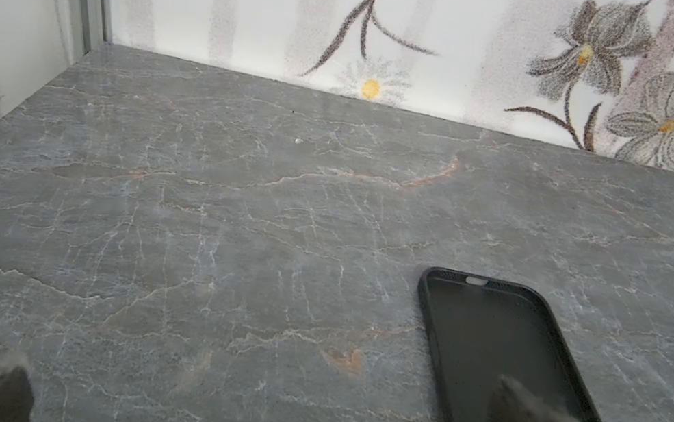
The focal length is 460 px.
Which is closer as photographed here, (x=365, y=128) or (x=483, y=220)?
(x=483, y=220)

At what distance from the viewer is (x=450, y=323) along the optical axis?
28.3cm

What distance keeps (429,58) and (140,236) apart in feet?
1.113

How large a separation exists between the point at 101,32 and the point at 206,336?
37.5cm

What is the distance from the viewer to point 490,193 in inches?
15.42

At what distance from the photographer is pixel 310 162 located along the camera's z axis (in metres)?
0.367

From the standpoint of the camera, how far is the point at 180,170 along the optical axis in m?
0.323

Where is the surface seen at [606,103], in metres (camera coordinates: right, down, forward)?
(0.260, -0.104, 0.498)

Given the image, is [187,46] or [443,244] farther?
[187,46]

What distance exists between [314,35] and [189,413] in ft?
1.196

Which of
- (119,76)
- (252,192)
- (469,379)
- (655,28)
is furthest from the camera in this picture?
(655,28)

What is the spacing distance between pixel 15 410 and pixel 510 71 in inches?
19.28

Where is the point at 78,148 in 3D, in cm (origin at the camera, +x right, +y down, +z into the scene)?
(-19.2, -4.2, 31.1)

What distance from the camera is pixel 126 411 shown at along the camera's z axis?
20.4cm

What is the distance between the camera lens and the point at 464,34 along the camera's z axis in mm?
463

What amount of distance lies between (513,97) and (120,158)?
39.0 centimetres

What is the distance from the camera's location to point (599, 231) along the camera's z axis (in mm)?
388

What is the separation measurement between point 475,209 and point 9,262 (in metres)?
0.314

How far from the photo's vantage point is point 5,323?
212 millimetres

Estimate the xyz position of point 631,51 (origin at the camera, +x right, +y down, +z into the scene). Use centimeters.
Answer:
(27.0, -14.4, 46.9)

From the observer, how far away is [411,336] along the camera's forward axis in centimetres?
27.3

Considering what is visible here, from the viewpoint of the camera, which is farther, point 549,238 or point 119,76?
point 119,76

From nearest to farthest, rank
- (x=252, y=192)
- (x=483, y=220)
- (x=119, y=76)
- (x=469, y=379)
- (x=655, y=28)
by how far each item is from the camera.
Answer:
(x=469, y=379) → (x=252, y=192) → (x=483, y=220) → (x=119, y=76) → (x=655, y=28)
